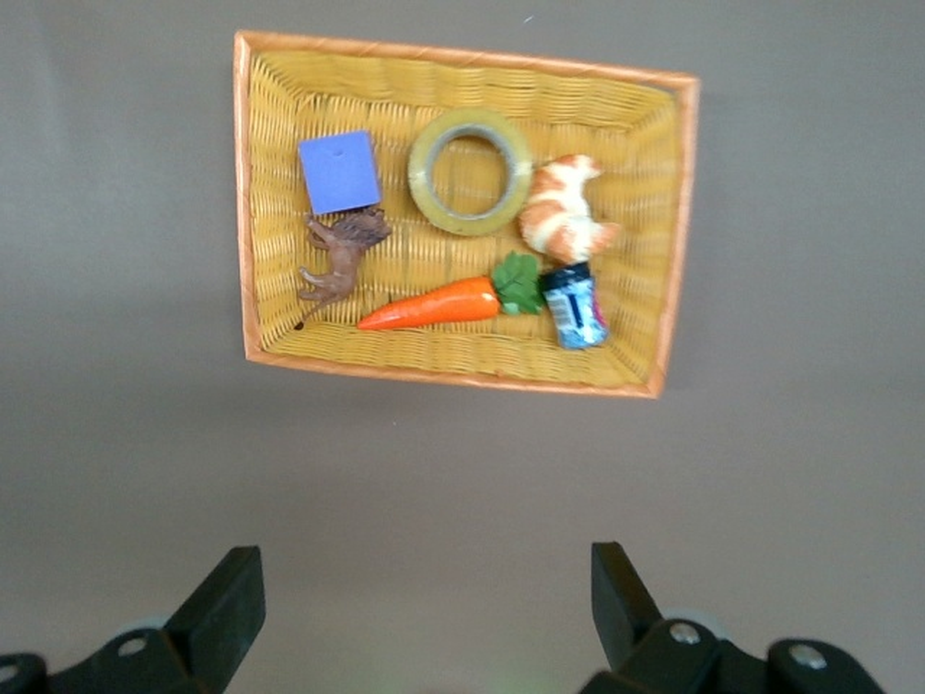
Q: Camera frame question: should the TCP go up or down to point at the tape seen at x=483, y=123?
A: Up
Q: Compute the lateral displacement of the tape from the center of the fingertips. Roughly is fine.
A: 30 millimeters to the right
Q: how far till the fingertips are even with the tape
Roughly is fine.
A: ~351 millimeters
